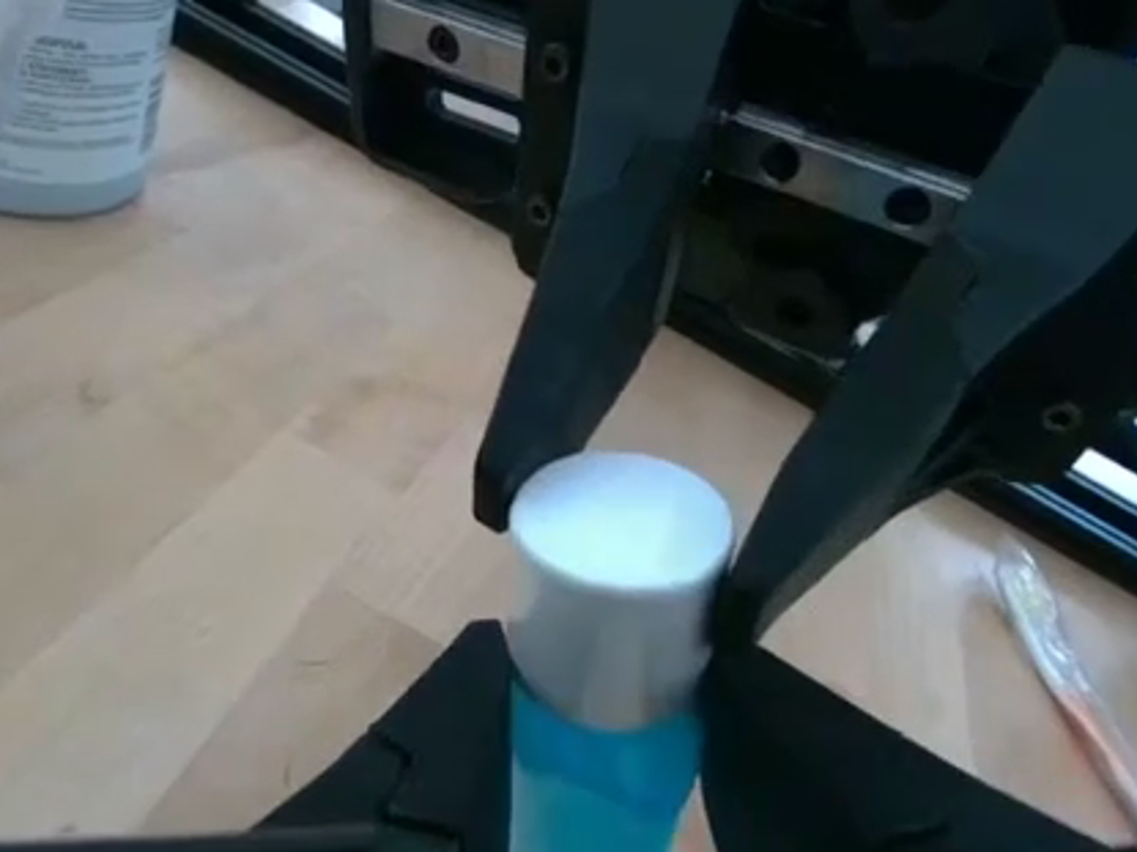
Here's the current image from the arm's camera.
Operator: wondering how long the white cap is
Robot: About 3.0 cm
Operator: open gripper how much for the white cap?
Robot: About 1.7 cm
Operator: What's the z-distance of the white cap from the camera?
Robot: About 9.0 cm
